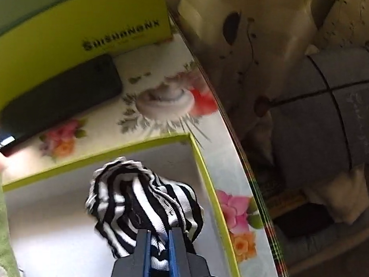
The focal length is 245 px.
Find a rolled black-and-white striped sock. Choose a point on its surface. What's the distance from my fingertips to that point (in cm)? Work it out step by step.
Where the fingertips would meet: pixel (158, 240), depth ≈ 12.9 cm
Rolled black-and-white striped sock: pixel (141, 205), depth ≈ 12.3 cm
Forward = object depth - fingertip depth = 12.3 - 12.9 = -0.6 cm
Right of the fingertips ≈ -0.9 cm
Down from the fingertips ≈ -2.0 cm
Straight-line distance = √(forward² + right² + down²) = √((-0.6)² + (-0.9)² + (-2.0)²) = 2.3 cm
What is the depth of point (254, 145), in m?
0.38
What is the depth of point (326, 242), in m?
0.41
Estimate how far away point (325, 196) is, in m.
0.39
